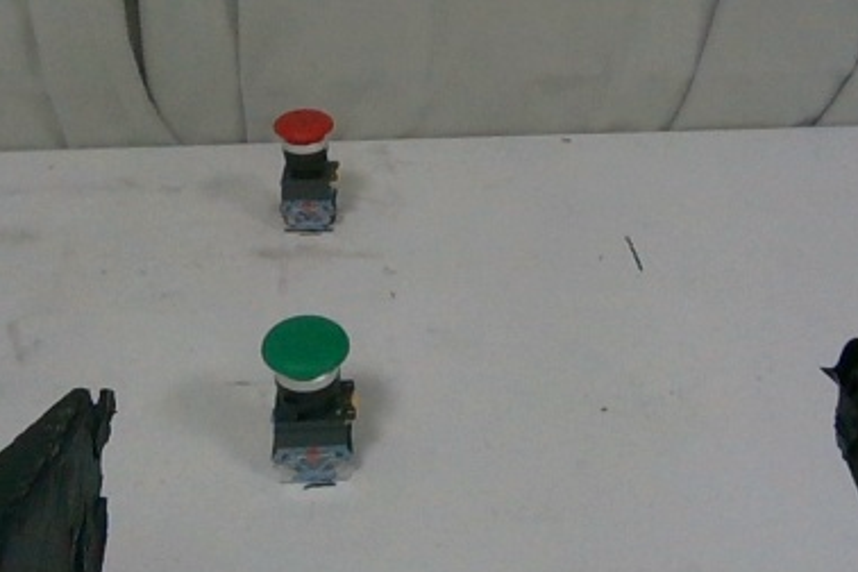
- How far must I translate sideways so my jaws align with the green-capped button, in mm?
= left: 34
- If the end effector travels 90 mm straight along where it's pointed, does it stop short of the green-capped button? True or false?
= true
